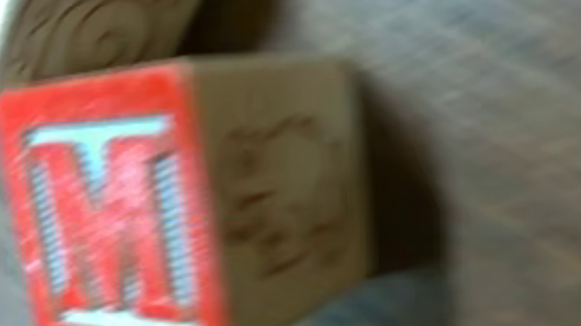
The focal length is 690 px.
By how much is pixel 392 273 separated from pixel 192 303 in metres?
0.032

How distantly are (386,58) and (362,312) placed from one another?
0.112 feet

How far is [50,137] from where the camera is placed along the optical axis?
0.073 meters

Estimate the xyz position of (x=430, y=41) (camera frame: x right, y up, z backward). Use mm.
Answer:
(17, 14, -81)

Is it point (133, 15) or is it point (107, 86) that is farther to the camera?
point (133, 15)

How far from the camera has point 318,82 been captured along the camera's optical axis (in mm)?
78

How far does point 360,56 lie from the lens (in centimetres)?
8.6

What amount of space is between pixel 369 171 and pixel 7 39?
0.045 meters

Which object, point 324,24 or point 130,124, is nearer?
point 130,124

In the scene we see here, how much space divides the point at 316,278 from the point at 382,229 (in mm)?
15

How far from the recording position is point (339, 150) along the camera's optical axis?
82 mm

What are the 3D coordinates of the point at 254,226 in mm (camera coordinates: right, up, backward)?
(-3, -6, -69)

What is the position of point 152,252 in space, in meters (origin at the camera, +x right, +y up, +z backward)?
(-0.013, -0.009, -0.068)

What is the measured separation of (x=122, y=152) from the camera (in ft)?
0.221

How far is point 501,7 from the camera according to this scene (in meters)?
0.075

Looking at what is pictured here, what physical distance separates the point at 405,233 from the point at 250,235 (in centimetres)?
2.6

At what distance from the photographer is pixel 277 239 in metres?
0.072

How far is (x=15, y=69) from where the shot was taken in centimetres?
8.0

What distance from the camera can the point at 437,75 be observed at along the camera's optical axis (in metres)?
0.081

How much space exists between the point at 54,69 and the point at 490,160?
0.053 meters

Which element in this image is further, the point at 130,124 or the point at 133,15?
the point at 133,15
